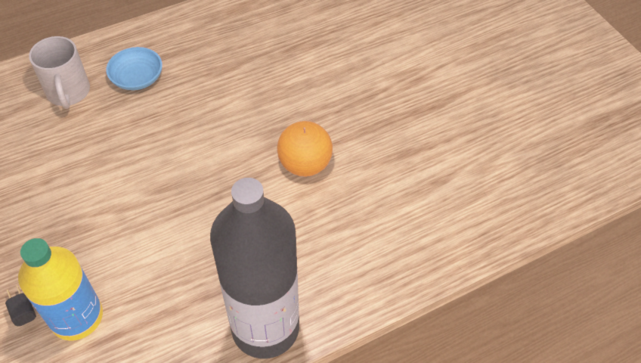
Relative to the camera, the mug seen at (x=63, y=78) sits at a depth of 1.099 m.
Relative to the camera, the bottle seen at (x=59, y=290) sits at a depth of 0.826 m.
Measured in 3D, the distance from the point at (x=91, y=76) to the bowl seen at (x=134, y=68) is 0.070 m.
